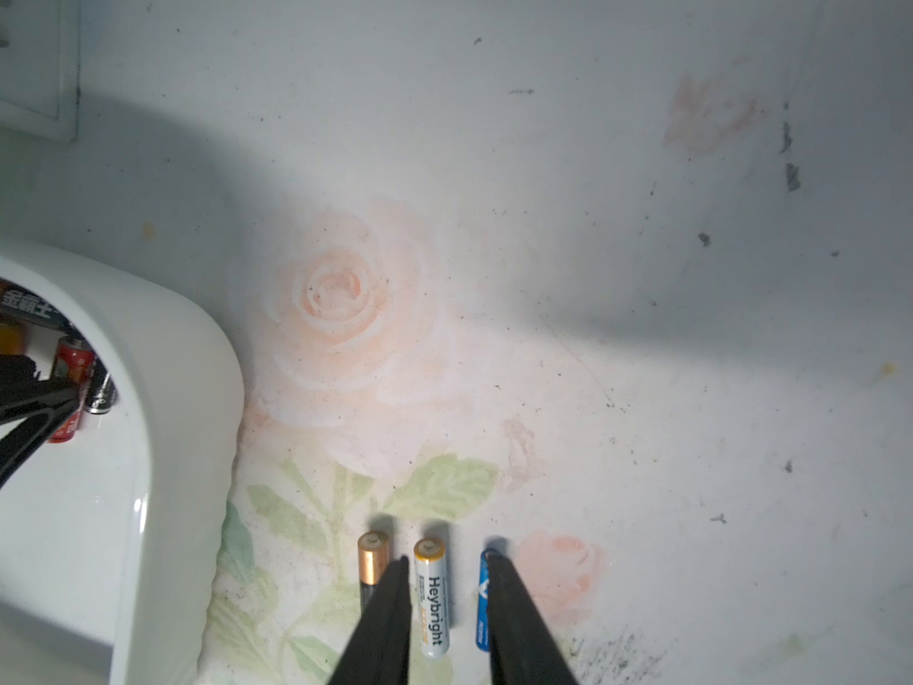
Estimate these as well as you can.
For the white battery at pixel <431, 583> versus the red battery at pixel <74, 360>, the item nearer the tool tip is the white battery.
